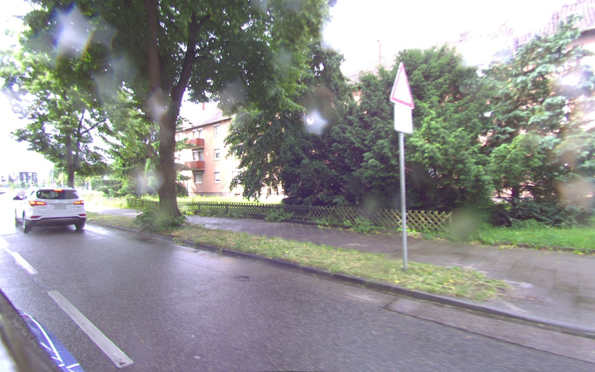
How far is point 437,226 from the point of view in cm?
848

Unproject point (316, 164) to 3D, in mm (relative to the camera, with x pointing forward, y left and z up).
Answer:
(12955, -1004, 832)

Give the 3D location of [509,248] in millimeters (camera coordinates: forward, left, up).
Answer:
(7127, -4980, -1424)

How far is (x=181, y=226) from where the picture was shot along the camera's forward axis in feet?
35.6

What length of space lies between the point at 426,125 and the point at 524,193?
14.5 ft

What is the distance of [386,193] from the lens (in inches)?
398

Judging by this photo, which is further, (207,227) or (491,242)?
(207,227)

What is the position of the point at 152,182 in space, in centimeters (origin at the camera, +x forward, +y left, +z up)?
(3010, 1362, 21)

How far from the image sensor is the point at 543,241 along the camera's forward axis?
23.0 feet

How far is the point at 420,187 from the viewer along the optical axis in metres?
10.0

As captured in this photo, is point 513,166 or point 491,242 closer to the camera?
point 491,242

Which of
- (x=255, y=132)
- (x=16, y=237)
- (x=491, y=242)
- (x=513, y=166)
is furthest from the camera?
(x=255, y=132)

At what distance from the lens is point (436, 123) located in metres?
8.43

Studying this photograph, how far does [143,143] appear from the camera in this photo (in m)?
33.7

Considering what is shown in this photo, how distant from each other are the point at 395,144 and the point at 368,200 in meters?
2.67

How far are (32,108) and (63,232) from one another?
1166 centimetres

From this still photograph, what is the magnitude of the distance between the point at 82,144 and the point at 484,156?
22874 millimetres

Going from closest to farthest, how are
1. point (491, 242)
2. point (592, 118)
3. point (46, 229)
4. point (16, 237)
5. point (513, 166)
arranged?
point (491, 242) < point (513, 166) < point (592, 118) < point (16, 237) < point (46, 229)

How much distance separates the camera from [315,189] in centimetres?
1321

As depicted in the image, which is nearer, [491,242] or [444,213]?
[491,242]

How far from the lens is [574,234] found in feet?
24.8

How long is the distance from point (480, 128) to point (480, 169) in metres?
1.91

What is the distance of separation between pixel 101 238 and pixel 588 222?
15425 millimetres
